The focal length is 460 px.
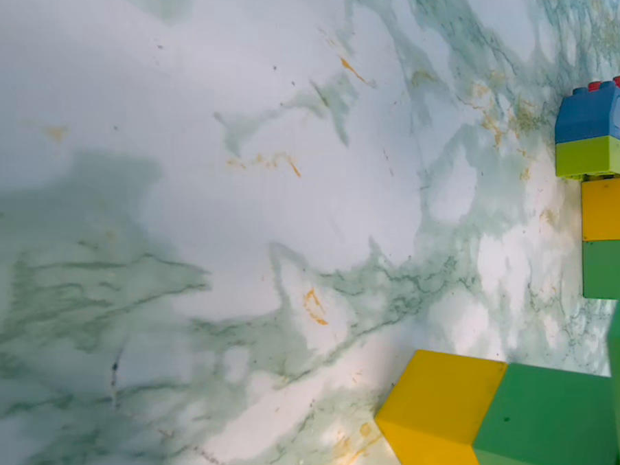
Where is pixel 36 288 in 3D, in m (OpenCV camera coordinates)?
(-0.050, 0.010, 0.096)

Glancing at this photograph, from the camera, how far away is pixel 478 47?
0.682ft

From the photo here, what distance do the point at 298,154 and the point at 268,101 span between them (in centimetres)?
1.5

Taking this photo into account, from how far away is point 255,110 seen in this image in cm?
13.0

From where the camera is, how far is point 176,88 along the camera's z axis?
116mm

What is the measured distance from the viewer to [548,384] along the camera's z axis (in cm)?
12.2

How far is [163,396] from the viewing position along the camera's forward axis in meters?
0.109

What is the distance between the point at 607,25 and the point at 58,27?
0.386m

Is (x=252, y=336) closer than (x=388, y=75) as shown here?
Yes

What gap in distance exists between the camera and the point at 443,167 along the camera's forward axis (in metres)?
0.187

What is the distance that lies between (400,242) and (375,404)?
55mm

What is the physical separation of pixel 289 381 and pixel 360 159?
0.070 metres

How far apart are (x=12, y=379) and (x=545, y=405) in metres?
0.124

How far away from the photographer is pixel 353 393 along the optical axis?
0.147 meters

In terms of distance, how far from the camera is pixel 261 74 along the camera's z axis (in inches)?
5.18

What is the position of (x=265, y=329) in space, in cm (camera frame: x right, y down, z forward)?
(-1.1, 2.5, 12.7)

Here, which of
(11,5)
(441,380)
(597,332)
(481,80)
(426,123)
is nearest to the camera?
(11,5)

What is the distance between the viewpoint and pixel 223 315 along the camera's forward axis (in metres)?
0.120

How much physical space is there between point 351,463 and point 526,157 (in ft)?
0.579

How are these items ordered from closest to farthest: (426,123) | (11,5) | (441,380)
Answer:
(11,5), (441,380), (426,123)

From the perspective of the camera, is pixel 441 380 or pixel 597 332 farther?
pixel 597 332

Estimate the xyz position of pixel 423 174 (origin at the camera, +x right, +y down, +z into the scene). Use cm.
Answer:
(4.5, -2.1, 17.7)

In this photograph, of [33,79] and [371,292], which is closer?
[33,79]
